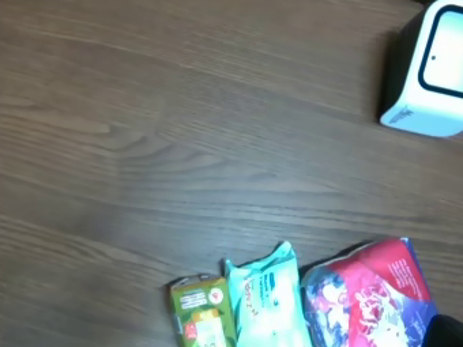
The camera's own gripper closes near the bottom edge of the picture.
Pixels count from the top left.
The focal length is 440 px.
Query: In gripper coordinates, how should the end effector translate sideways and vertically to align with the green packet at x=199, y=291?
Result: Right by 1.7 cm / down by 20.6 cm
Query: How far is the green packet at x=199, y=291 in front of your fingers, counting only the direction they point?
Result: 26.3 cm
